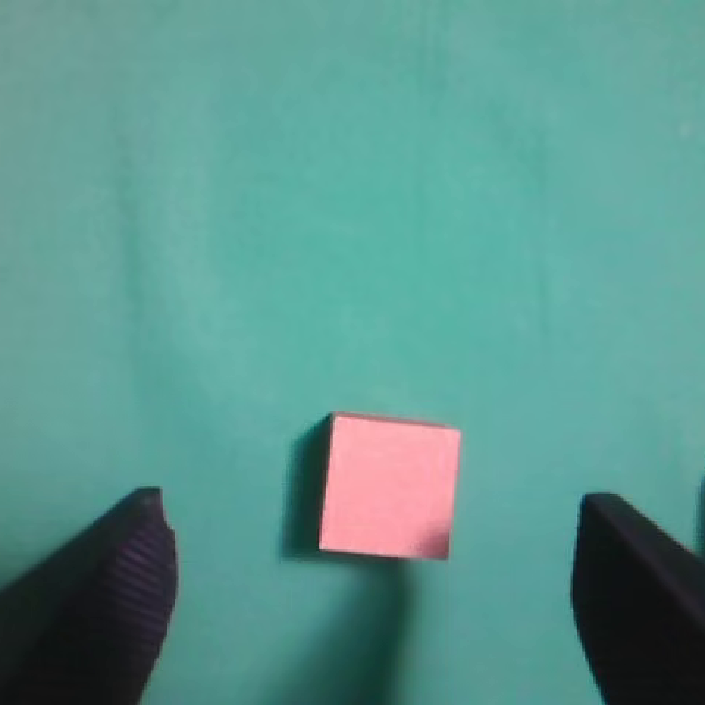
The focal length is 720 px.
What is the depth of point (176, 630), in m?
0.182
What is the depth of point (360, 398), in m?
0.189
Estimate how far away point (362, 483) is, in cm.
15.8
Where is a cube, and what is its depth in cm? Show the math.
Pixel: (389, 486)
Endpoints: (383, 556), (396, 420)
Size in the image = √((396 − 383)² + (556 − 420)²) = 137 px
Real size ≈ 3.0 cm
Depth = focal length × real size / size in the image = 720 × 3.0 / 137 = 15.8 cm
